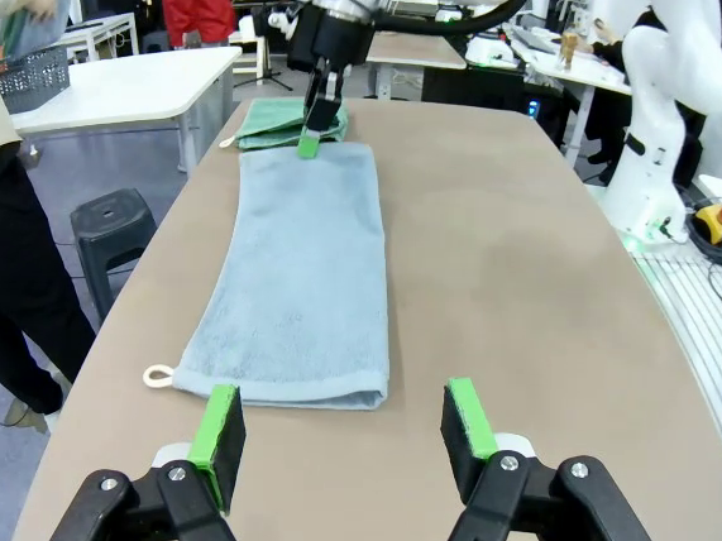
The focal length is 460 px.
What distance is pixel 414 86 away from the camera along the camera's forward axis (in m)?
3.185

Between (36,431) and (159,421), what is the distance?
4.222 ft

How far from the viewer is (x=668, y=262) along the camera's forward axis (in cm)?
76.1

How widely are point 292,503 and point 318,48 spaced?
17.24 inches

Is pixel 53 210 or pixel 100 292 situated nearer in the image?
pixel 100 292

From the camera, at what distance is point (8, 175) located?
58.5 centimetres

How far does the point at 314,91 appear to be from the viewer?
491mm

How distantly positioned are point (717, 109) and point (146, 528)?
0.849 metres

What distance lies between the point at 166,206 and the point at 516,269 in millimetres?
2036

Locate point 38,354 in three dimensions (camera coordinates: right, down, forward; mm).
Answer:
(-1221, 318, 1422)

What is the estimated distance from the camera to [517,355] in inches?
15.65

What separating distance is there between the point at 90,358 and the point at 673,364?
571mm

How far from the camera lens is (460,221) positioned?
0.559 meters

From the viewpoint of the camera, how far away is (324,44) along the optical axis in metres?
0.456

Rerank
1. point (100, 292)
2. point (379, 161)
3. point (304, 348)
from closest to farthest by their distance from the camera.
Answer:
point (304, 348), point (379, 161), point (100, 292)

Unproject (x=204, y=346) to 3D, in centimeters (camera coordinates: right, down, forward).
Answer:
(-13.9, 6.8, 38.7)

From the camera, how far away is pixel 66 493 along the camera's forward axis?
0.264 m

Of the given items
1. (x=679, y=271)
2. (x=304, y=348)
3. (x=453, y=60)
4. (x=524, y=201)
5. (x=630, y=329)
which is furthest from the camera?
(x=453, y=60)

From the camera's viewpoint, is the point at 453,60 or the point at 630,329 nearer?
the point at 630,329

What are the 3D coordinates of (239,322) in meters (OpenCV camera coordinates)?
(-0.112, 0.048, 0.411)

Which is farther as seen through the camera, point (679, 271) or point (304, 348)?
point (679, 271)

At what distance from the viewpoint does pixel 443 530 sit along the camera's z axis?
0.903 feet

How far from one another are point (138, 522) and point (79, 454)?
27.8 cm
